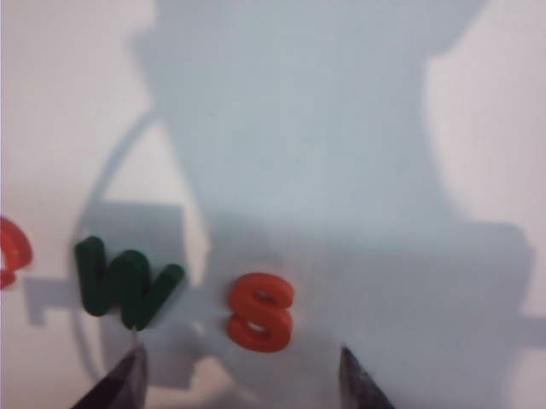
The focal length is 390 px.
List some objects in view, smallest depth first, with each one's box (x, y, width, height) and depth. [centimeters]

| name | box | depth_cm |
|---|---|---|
| red plastic letter | [227, 273, 67, 79] | 11.9 |
| dark green letter W | [75, 236, 109, 95] | 12.0 |
| red plastic letter | [0, 217, 32, 71] | 12.4 |

